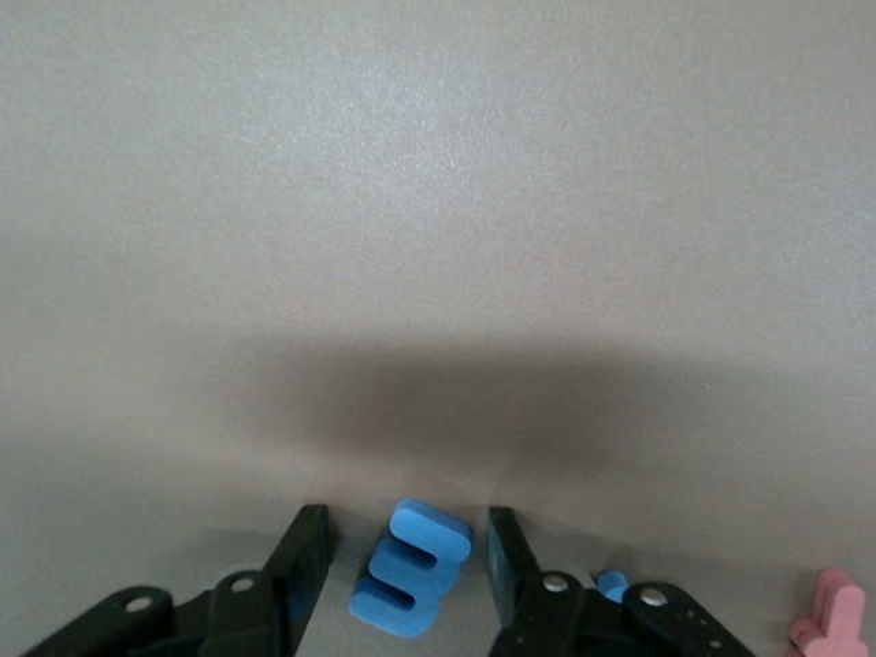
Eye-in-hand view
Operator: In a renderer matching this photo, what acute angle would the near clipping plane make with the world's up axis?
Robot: around 82 degrees
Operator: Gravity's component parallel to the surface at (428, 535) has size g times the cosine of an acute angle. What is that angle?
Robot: around 88 degrees
